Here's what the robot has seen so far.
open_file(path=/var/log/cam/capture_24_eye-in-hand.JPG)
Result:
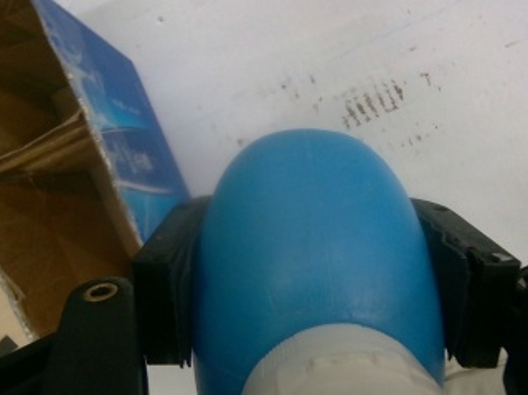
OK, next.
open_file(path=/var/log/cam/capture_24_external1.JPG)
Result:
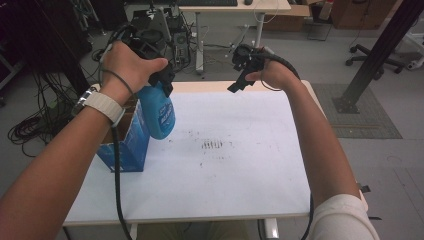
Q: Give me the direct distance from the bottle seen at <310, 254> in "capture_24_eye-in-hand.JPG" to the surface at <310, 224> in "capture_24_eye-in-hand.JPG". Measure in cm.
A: 0.7
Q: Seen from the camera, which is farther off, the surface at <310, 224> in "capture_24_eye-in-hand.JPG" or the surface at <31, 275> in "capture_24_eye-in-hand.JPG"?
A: surface at <31, 275> in "capture_24_eye-in-hand.JPG"
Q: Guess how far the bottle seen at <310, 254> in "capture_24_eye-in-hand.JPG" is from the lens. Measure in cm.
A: 7.2
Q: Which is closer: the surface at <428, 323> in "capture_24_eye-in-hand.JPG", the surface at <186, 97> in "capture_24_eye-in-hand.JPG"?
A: surface at <428, 323> in "capture_24_eye-in-hand.JPG"
